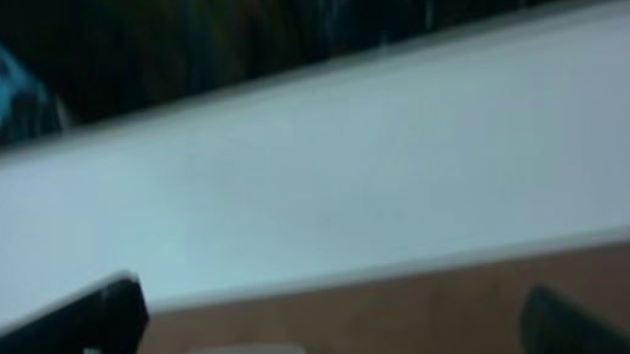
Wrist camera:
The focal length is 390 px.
The range from the camera to the point at (x=190, y=52) is 60 cm.
Taking depth into account, the point at (x=407, y=290) and the point at (x=240, y=222) are 31 cm apart.
The Euclidean distance from the point at (x=584, y=148) to the point at (x=565, y=340) measures 58 cm.
In camera coordinates, the point at (x=565, y=340) has a depth of 7 cm.
The point at (x=407, y=290) is at a depth of 67 cm.
